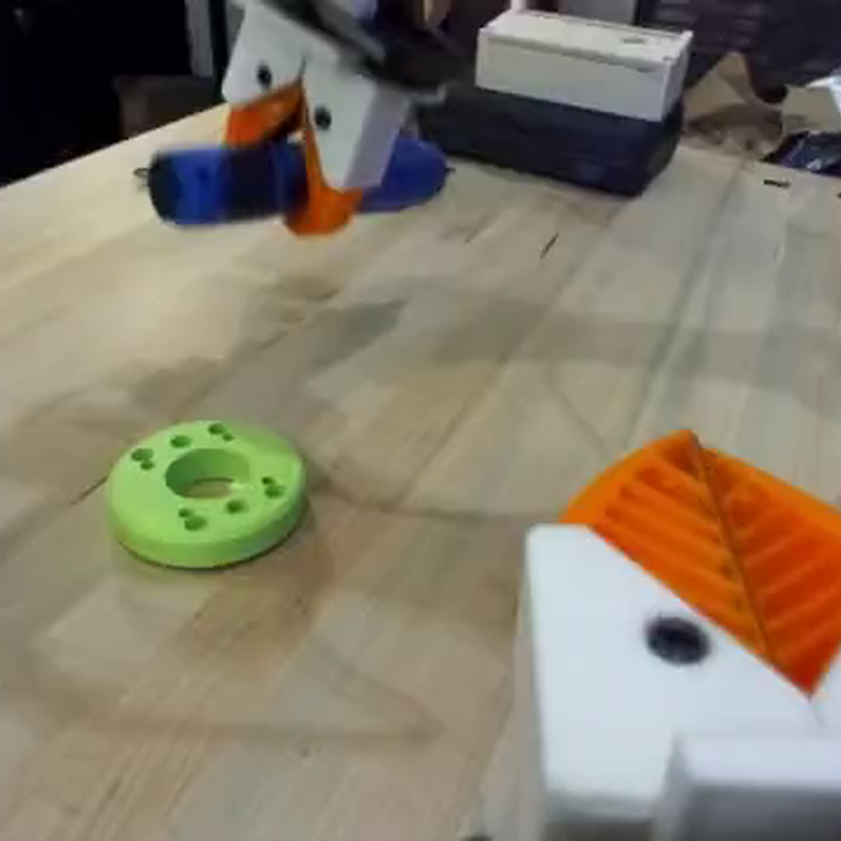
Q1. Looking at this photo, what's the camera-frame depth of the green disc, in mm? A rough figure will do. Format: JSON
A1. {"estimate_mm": 415}

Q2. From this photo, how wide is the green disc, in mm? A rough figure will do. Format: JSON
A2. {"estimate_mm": 85}

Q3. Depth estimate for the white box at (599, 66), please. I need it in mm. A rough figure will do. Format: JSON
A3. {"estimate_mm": 781}

